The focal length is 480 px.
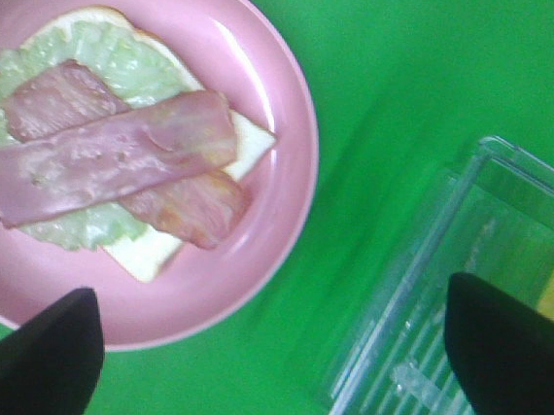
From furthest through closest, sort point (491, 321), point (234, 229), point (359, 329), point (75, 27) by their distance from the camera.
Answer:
point (359, 329) > point (234, 229) > point (75, 27) > point (491, 321)

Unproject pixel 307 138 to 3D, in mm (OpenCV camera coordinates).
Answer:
(17, -38, 267)

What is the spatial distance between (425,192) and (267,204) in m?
0.104

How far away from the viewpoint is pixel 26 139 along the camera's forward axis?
0.243 metres

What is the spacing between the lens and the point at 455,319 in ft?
0.386

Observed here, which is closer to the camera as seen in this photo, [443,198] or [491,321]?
[491,321]

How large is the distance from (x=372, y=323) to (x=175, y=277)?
0.417 ft

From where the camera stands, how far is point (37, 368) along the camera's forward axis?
0.294 feet

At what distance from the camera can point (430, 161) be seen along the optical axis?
0.312 m

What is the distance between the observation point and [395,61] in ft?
0.995

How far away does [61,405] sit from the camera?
0.325 ft

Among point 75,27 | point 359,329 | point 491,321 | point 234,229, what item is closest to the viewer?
point 491,321

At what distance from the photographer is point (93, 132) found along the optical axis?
0.248 meters

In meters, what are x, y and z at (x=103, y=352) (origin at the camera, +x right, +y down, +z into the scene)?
(-0.043, 0.036, 0.122)

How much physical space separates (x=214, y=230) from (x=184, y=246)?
0.028m

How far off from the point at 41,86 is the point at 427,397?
294 mm

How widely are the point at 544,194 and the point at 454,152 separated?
69 mm

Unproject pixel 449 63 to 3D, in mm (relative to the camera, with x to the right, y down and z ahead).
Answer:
(109, -92, 310)

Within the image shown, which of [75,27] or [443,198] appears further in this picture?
[443,198]

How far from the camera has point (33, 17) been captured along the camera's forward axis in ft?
0.824

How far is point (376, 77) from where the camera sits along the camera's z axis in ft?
0.991
